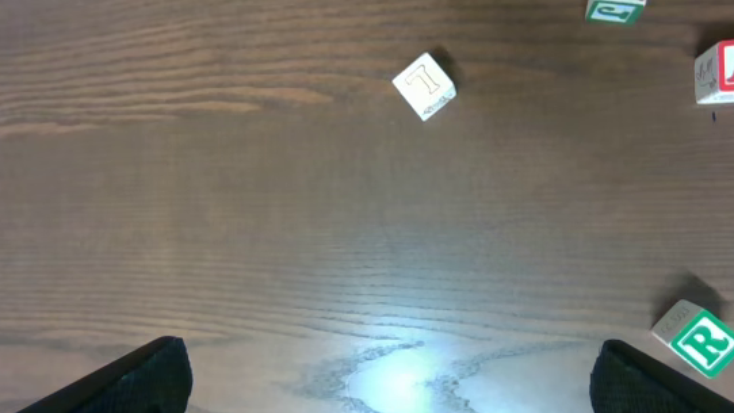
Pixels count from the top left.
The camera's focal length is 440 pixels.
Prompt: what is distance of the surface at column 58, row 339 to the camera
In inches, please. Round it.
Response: That's 16 in.

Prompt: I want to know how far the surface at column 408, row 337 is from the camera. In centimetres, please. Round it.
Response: Somewhere near 32 cm.

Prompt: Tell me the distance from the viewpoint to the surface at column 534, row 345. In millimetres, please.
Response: The depth is 296 mm.

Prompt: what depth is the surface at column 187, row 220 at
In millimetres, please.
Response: It's roughly 367 mm from the lens.

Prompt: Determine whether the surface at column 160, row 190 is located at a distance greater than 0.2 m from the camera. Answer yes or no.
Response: yes

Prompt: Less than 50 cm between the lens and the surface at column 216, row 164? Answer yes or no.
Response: yes

